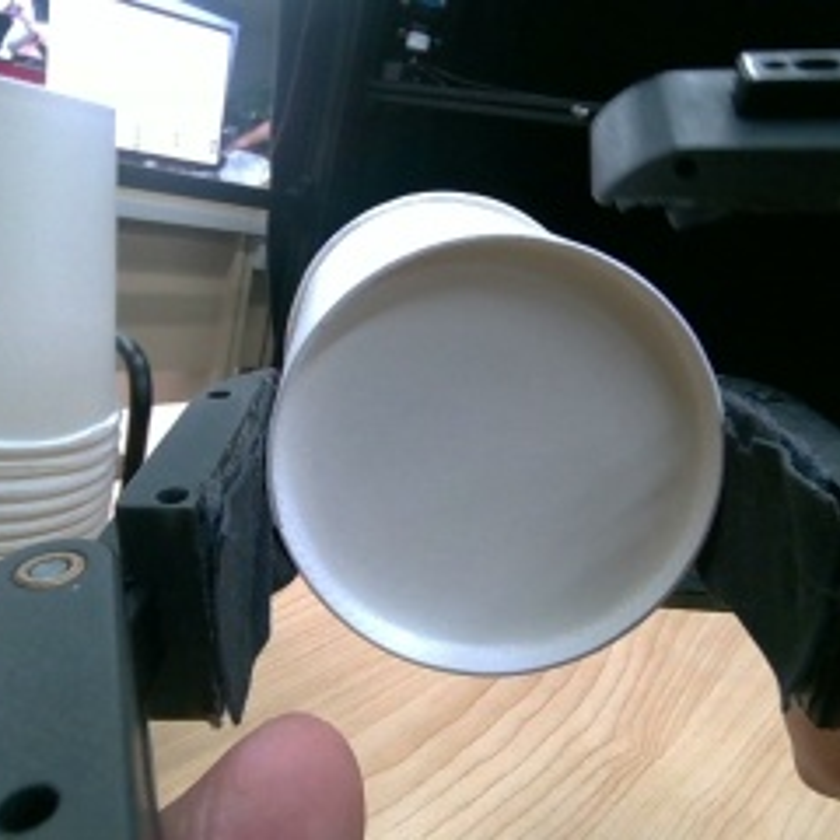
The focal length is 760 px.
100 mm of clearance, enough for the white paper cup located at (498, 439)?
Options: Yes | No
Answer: Yes
